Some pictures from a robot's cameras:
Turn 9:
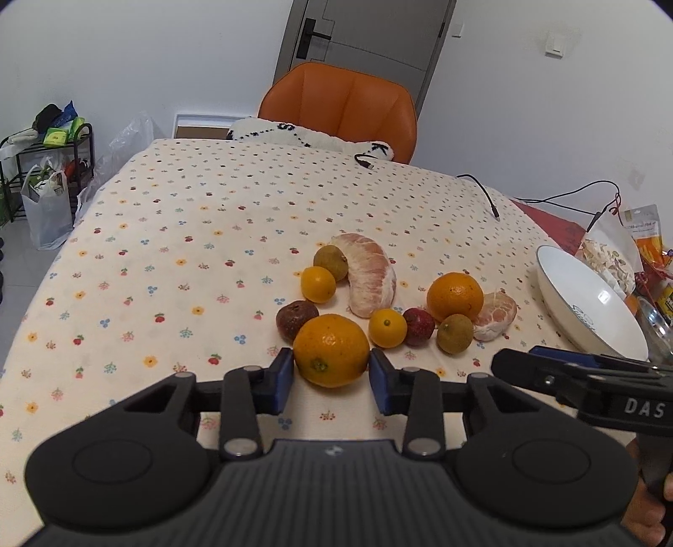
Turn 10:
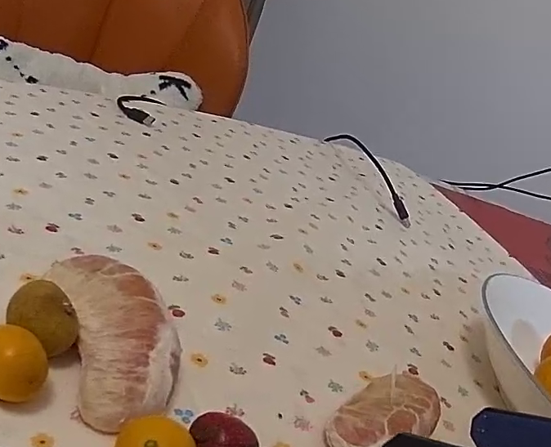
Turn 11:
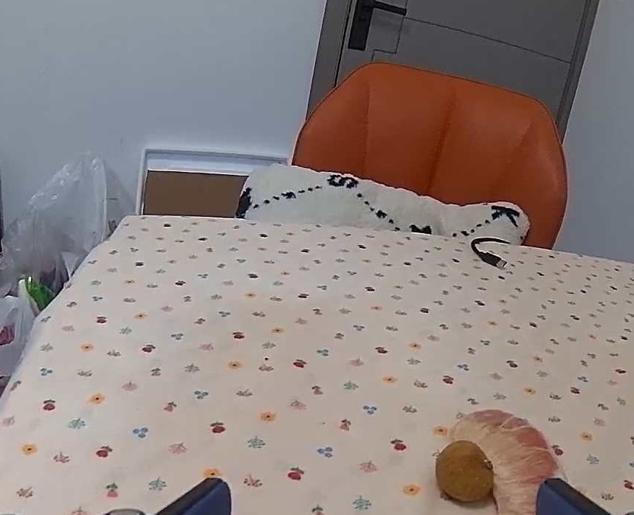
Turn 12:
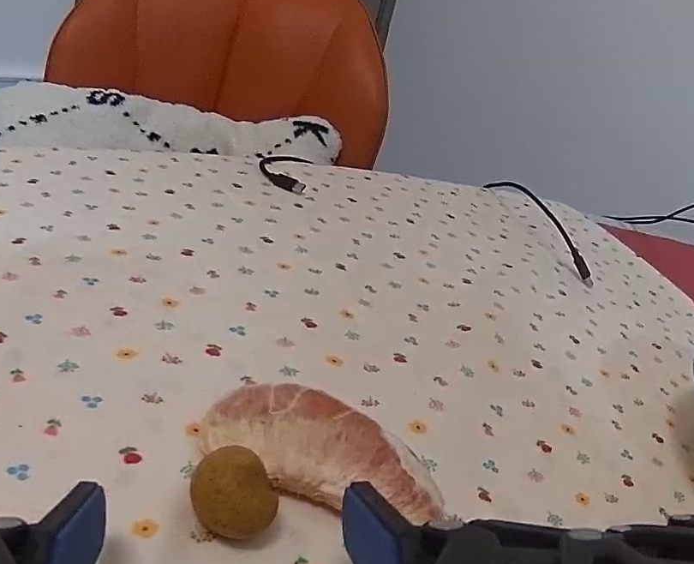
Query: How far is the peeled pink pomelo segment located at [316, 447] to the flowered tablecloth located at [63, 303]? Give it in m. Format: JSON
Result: {"value_m": 0.136}
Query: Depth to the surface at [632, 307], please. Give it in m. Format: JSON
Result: {"value_m": 0.473}
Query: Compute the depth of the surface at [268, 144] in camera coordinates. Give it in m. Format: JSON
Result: {"value_m": 0.817}
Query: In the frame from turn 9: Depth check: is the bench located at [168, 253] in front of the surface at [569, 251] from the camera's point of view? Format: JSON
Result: {"value": true}
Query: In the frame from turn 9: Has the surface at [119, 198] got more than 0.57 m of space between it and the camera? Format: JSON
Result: {"value": false}
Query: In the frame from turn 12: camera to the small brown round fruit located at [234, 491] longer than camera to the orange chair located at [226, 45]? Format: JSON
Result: {"value": false}
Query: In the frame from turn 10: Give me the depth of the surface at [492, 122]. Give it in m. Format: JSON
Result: {"value_m": 1.199}
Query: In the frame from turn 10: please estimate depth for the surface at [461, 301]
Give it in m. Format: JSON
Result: {"value_m": 0.432}
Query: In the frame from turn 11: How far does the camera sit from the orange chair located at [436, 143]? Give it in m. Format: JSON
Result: {"value_m": 0.985}
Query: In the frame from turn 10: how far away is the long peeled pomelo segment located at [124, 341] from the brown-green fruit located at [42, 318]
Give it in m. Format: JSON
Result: {"value_m": 0.031}
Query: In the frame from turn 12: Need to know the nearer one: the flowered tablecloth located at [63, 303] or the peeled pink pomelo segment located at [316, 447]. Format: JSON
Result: {"value": "peeled pink pomelo segment"}
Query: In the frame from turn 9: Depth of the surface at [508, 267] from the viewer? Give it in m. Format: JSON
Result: {"value_m": 0.349}
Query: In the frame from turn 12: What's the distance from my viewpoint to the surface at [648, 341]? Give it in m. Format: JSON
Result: {"value_m": 0.425}
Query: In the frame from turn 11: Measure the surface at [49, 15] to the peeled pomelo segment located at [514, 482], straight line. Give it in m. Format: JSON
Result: {"value_m": 1.775}
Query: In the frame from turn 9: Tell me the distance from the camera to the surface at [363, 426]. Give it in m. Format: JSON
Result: {"value_m": 0.154}
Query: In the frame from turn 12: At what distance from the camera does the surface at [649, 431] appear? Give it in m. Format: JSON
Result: {"value_m": 0.314}
